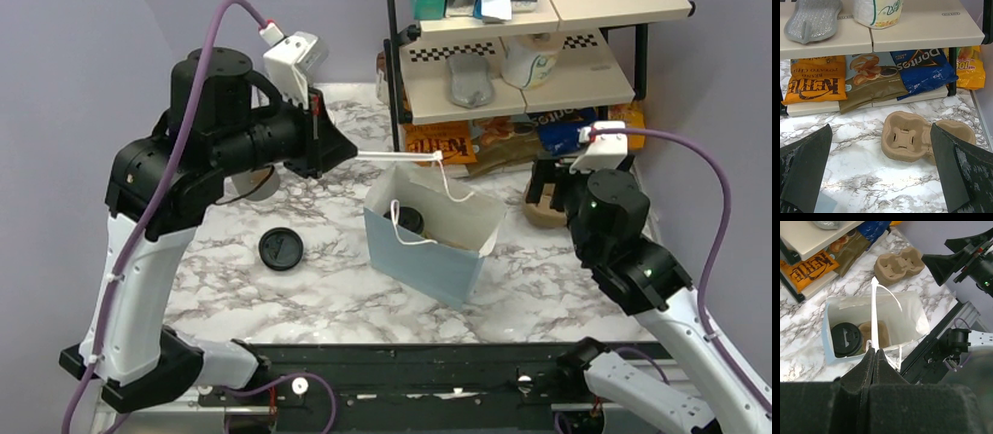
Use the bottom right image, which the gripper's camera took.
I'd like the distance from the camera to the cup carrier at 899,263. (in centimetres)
66.7 centimetres
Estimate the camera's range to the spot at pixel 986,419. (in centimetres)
70.1 centimetres
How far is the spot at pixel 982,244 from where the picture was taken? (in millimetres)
315 millimetres
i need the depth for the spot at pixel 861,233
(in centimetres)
66.5 centimetres
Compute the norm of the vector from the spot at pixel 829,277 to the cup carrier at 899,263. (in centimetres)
26.9 centimetres
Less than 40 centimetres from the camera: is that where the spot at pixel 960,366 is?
no
